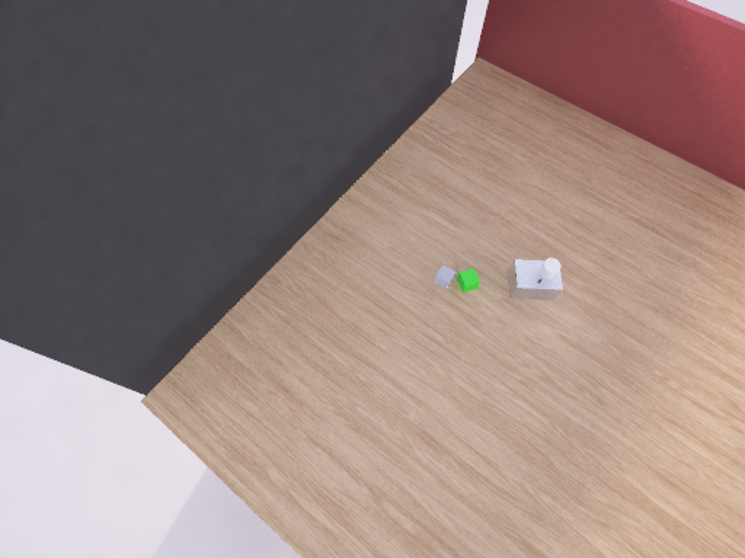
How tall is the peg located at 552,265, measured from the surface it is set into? ~2.9cm.
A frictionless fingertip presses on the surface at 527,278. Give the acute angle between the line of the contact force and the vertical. ~0 deg.
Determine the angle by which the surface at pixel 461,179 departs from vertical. ~90 deg.
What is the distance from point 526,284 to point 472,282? ~10.0cm.
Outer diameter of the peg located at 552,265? ~3.1cm.
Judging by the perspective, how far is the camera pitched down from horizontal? ~65 deg.
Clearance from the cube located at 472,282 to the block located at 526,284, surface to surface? ~6.3cm.
